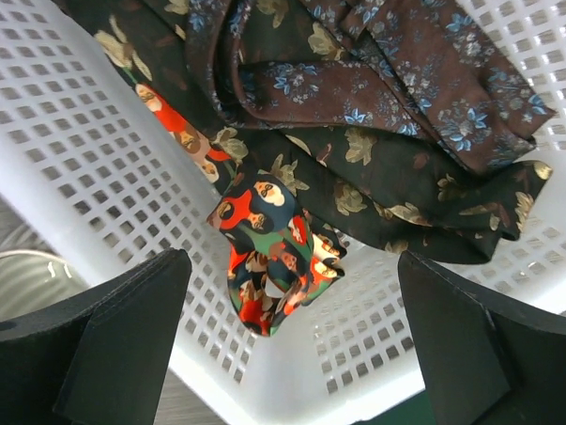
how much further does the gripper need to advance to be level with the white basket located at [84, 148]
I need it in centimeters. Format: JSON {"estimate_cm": 7.1}
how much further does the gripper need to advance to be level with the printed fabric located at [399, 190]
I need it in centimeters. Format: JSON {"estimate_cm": 7.9}
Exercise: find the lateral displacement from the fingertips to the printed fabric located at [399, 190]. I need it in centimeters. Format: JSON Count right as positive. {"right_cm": 6.7}
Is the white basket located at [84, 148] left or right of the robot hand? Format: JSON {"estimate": "left"}
